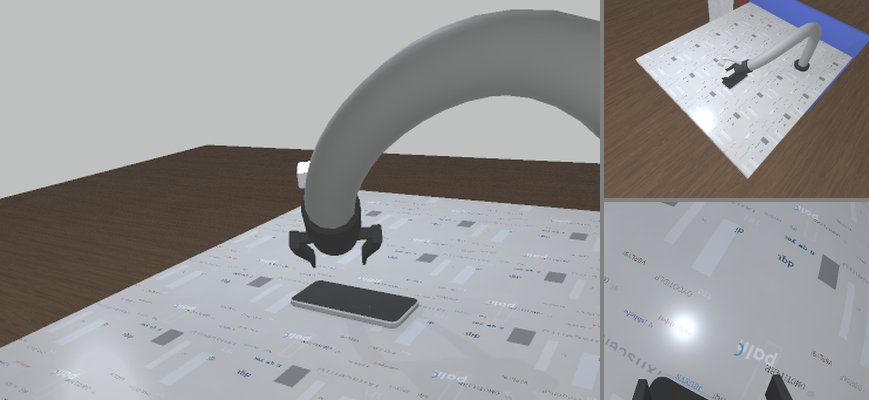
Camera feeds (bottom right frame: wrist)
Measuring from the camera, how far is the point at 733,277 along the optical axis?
16.6 cm

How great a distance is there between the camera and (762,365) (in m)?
0.146

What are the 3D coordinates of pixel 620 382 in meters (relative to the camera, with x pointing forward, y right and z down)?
(0.117, -0.077, 0.057)

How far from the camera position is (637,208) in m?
0.172

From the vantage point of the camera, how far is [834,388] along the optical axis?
6.06 inches

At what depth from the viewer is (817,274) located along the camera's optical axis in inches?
7.51

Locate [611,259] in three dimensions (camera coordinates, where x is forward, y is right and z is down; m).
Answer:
(0.147, -0.103, -0.037)

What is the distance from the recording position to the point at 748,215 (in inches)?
7.79

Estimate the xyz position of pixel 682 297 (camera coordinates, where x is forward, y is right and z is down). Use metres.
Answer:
(0.150, -0.040, -0.003)

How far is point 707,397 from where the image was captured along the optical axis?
122 mm

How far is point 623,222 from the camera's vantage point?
163 millimetres

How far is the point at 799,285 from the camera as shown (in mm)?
180
